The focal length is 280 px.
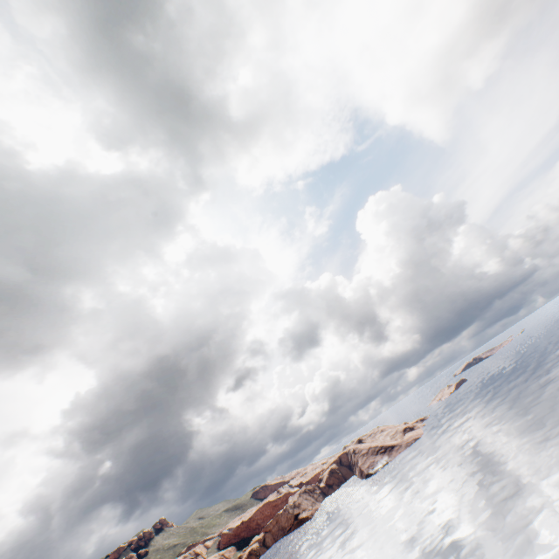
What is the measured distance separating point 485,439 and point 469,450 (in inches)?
175

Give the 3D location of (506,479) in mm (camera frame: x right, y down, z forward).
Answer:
(36746, 32356, 45312)

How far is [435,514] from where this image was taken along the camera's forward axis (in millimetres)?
49562

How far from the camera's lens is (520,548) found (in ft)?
101

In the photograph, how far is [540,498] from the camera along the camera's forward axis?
119 feet

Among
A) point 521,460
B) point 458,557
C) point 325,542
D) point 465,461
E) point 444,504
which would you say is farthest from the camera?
point 325,542

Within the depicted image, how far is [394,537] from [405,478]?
3150 cm

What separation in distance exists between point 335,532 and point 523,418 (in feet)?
180

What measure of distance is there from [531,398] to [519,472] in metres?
38.0

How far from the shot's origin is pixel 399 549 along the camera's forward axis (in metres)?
46.3

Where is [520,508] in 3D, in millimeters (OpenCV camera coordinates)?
(31639, 30146, 36750)

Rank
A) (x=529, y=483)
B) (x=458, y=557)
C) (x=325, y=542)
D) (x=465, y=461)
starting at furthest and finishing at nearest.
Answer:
1. (x=325, y=542)
2. (x=465, y=461)
3. (x=529, y=483)
4. (x=458, y=557)

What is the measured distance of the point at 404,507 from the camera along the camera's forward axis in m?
60.2

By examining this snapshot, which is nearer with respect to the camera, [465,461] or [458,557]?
[458,557]

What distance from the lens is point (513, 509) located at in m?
37.5

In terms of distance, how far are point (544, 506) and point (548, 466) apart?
31.6 ft

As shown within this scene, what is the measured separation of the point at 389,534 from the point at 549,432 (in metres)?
34.7

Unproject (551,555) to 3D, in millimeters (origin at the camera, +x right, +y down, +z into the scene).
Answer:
(26861, 27292, 27594)

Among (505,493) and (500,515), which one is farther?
(505,493)

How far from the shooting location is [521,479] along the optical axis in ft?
139

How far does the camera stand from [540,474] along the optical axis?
133 ft

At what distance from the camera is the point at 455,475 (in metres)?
58.8
